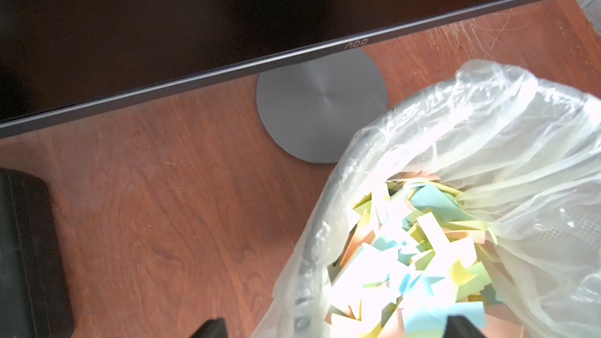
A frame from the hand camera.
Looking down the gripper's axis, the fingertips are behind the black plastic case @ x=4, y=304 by 4.5 inches.
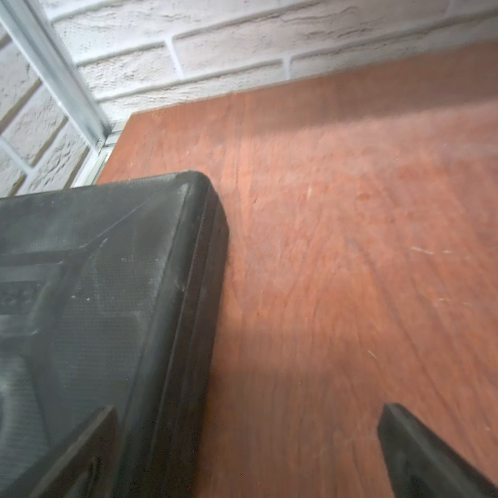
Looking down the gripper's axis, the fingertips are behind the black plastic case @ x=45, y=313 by 2.1 inches.
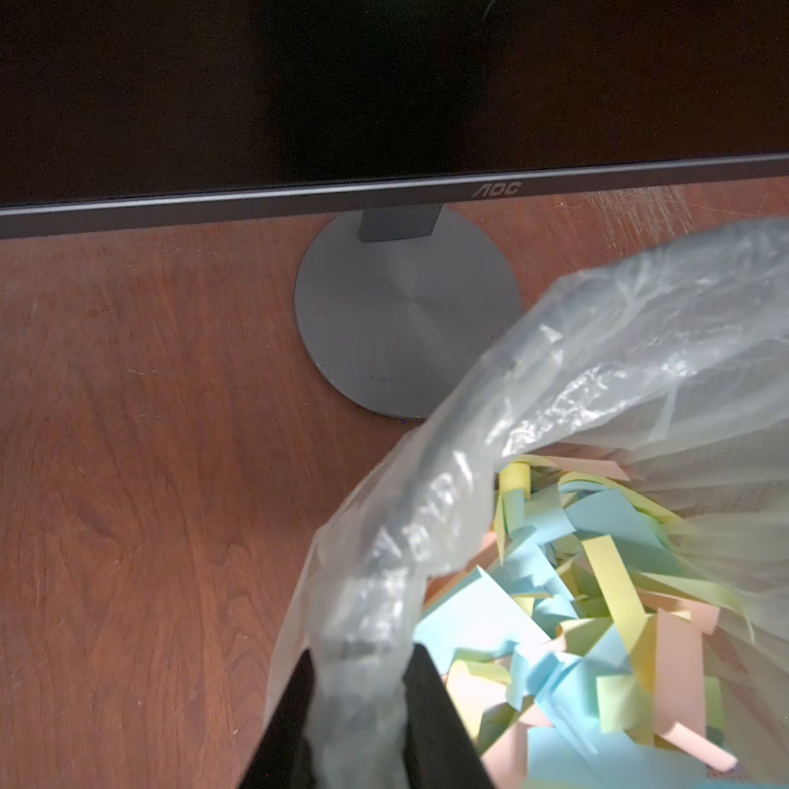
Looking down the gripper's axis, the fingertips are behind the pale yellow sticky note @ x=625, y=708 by 1.7 inches.
